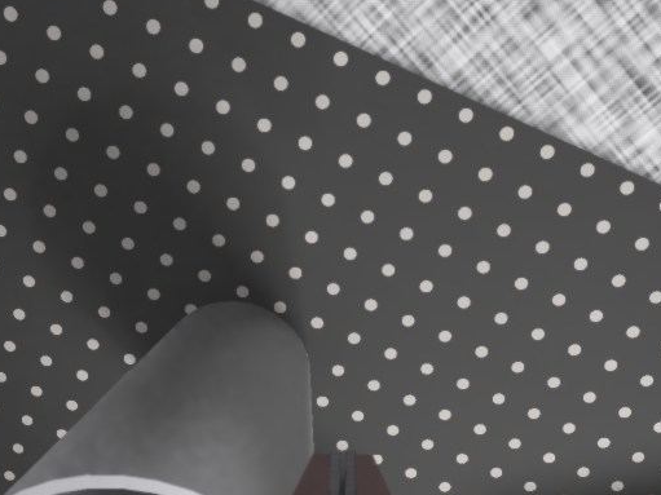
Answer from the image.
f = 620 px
The camera sees the cup at [170, 440] at a depth of 13.1 centimeters.
In this image, the depth of the surface at [124, 315] is roughly 22.8 centimeters.
The range from the camera to the surface at [477, 481] is 24.3 centimeters.
The segment joining the cup at [170, 440] and the surface at [168, 416] has a length of 1.0 centimeters.
The surface at [344, 376] appears at a camera distance of 23.1 centimeters.
From the lens, the surface at [104, 215] is about 21.5 centimeters away.
Taking depth into account, the surface at [104, 215] and the surface at [477, 481] are 17.2 centimeters apart.
